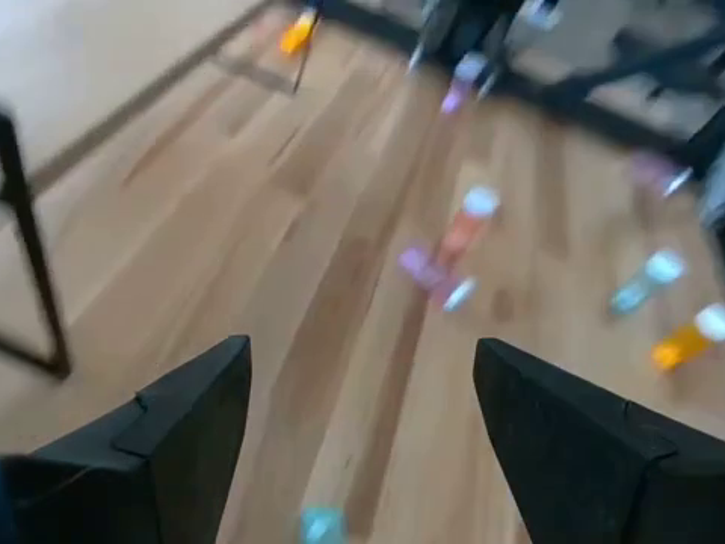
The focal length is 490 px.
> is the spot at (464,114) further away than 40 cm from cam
Yes
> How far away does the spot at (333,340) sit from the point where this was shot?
36.3 cm
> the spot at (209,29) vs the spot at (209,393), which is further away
The spot at (209,29)
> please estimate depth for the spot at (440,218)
49.0 cm
